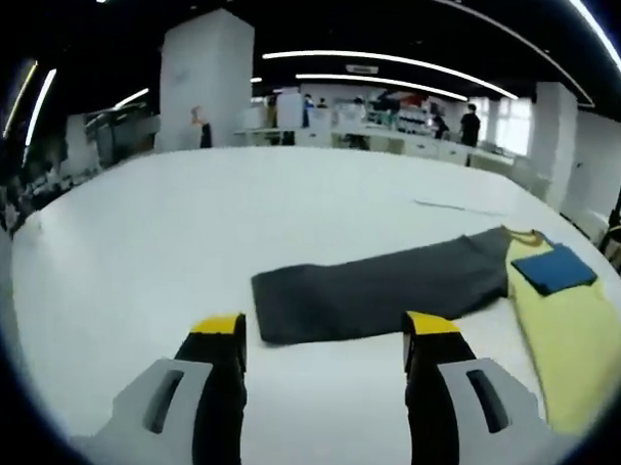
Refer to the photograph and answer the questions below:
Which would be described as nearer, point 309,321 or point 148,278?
point 309,321

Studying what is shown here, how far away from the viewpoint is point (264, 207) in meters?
0.377

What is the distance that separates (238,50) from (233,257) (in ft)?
10.726

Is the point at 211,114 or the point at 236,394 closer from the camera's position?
the point at 236,394

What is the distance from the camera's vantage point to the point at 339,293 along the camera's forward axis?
0.203 m

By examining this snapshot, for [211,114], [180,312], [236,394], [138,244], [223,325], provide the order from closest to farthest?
[236,394], [223,325], [180,312], [138,244], [211,114]

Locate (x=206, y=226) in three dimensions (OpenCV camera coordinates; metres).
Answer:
(-0.167, -0.008, 0.320)

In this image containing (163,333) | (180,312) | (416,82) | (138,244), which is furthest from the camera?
(416,82)

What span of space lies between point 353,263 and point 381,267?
1.28 inches

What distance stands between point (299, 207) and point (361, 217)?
0.358 feet

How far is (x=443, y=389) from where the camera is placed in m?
0.047

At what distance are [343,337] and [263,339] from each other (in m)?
0.065

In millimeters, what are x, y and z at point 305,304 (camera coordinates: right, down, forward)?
(-5, 65, 192)

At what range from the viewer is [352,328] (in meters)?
0.168

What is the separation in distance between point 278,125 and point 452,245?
90.55 inches

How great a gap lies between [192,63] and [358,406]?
10.133 feet

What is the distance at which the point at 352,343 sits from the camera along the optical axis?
158 mm

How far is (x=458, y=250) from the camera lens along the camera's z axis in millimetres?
258

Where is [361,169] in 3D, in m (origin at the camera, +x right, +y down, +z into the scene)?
(0.155, -0.194, 0.632)

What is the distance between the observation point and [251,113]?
213.0 centimetres

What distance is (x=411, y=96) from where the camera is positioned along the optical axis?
471.7 centimetres

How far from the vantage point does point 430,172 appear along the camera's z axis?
0.663 metres

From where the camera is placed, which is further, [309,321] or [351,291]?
[351,291]
